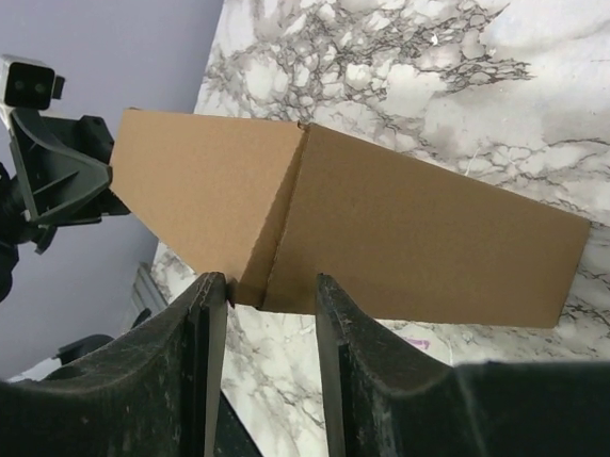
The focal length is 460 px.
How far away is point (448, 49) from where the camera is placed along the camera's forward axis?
336 mm

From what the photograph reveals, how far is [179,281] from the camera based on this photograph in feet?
2.212

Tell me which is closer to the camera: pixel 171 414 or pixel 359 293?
pixel 171 414

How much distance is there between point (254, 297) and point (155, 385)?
0.075 metres

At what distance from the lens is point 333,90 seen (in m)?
0.442

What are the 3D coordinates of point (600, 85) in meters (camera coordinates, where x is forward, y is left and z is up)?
(0.250, -0.158, 0.076)

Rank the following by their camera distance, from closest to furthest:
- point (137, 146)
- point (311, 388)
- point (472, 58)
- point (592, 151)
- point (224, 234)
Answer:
1. point (224, 234)
2. point (592, 151)
3. point (137, 146)
4. point (472, 58)
5. point (311, 388)

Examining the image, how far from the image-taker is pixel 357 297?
0.538 ft

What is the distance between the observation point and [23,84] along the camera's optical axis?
1.272ft

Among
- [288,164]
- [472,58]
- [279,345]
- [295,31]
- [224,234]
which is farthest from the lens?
[295,31]

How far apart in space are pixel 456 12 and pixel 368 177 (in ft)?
0.803

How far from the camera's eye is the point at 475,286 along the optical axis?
199 mm

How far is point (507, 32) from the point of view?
300mm

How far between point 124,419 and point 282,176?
9.5cm

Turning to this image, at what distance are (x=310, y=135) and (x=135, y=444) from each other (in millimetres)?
102

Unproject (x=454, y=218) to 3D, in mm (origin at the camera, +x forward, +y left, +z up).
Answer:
(182, -58, 4)

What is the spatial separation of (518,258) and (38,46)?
0.691 metres

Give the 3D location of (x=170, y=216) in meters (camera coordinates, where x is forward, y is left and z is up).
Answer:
(0.210, 0.062, 0.005)

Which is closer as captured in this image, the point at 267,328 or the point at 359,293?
the point at 359,293

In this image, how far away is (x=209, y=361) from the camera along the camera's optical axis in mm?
111

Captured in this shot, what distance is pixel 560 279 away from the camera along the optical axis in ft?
0.783

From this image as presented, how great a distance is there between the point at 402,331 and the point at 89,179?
26.3 centimetres

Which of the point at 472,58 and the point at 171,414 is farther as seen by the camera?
the point at 472,58
